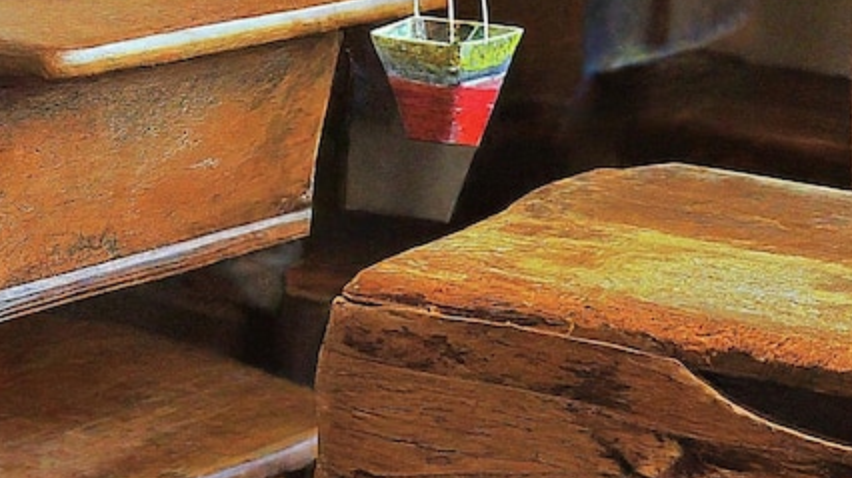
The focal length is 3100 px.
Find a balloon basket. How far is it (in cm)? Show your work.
Location: (445, 75)
Opposite edges: (381, 27), (493, 111)
Apparent span = √((493 − 381)² + (111 − 27)²) = 140 px
Actual span ≈ 6.4 cm
Distance = focal length × actual span ÷ apparent span = 3100 × 6.4 ÷ 140 = 141.7 cm
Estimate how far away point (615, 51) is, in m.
1.872
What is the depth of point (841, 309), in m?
1.217
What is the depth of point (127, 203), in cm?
149.6
